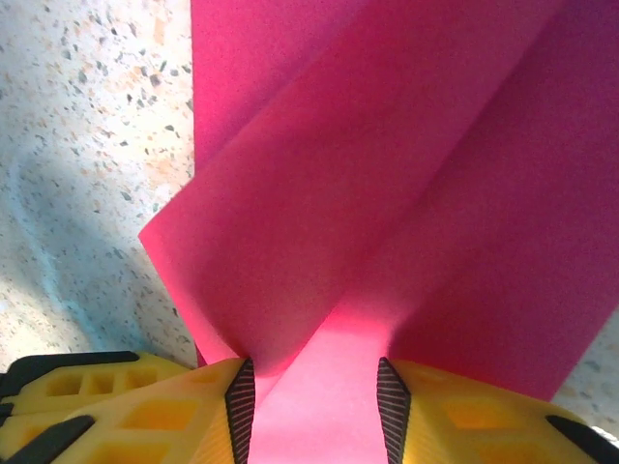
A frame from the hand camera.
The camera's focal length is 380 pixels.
A straight line from the table seen at (58, 222) to the point at (235, 237) would be 9.8 centimetres long.
Between the point at (425, 287) and the table seen at (58, 222), the lens is nearest to the point at (425, 287).
The point at (276, 114) has a depth from the camera of 7.7 centimetres.
Looking through the camera, the point at (54, 306) is about 18.1 centimetres away.
Going straight from the point at (54, 306) to the point at (213, 156) covers 14.4 centimetres.
